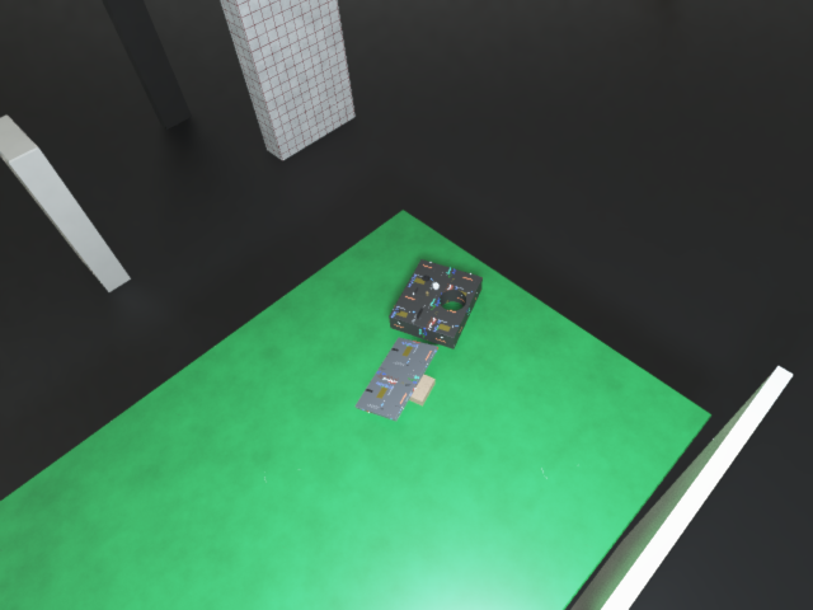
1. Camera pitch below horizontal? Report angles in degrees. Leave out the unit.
53
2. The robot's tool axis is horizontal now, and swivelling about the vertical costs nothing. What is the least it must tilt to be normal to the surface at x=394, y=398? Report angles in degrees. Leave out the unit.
74
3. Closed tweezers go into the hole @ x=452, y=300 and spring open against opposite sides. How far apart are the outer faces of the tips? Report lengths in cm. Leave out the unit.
5.1
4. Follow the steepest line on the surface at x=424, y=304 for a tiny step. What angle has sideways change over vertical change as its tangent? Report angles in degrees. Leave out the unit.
88
